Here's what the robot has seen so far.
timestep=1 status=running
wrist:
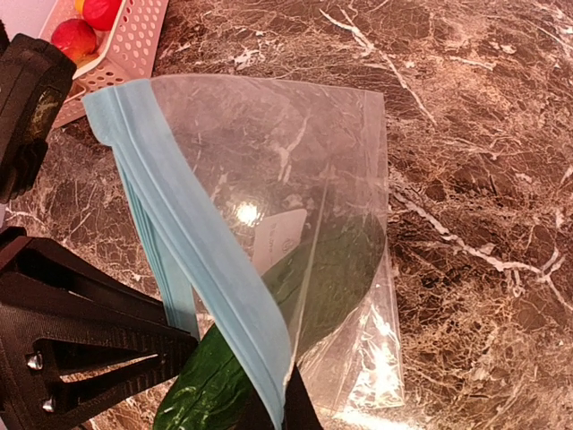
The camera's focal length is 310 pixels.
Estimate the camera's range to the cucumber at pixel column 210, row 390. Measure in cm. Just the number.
8.9
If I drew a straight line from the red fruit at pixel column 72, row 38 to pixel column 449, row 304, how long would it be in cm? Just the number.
53.8
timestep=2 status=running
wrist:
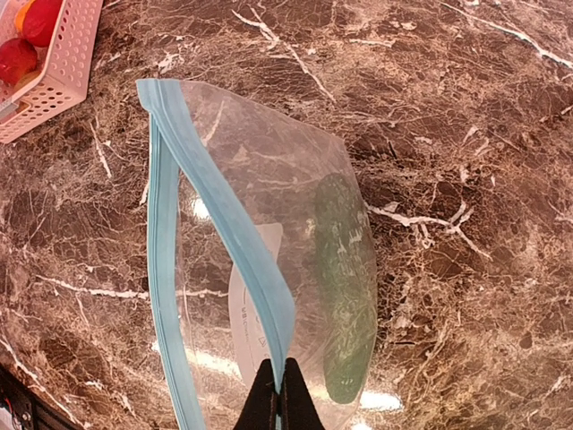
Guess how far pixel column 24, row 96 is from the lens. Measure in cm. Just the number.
25.4
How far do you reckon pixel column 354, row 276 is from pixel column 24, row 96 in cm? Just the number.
40.2
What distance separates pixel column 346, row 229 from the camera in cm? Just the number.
23.6
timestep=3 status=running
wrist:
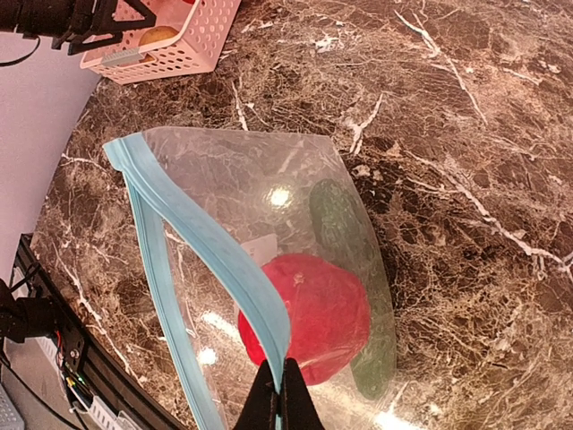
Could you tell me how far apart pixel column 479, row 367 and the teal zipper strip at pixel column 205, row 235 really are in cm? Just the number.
25.4
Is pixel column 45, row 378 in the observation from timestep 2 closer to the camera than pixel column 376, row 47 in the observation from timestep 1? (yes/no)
no
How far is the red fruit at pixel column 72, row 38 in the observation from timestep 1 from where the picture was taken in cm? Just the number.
31.8
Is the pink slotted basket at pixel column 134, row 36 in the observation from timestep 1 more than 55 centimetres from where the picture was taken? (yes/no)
no
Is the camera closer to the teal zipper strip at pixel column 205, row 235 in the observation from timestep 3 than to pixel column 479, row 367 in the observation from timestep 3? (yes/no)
yes
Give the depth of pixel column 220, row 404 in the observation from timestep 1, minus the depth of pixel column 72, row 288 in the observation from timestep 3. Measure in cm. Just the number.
-29.3
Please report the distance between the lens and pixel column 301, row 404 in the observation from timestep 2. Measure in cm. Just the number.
6.6
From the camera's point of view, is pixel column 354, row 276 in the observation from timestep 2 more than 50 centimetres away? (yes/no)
no
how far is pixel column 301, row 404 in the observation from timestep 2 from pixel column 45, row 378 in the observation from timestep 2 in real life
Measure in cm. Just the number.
42.0
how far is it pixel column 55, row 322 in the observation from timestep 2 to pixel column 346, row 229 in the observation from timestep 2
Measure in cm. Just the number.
34.8
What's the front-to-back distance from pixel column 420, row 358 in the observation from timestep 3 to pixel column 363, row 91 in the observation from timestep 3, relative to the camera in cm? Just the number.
6.0
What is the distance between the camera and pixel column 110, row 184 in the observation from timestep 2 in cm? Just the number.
29.3
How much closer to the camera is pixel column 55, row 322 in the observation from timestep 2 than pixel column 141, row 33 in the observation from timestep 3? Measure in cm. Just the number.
13.5
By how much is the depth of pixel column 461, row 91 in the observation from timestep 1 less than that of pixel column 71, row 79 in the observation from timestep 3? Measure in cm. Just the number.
23.2
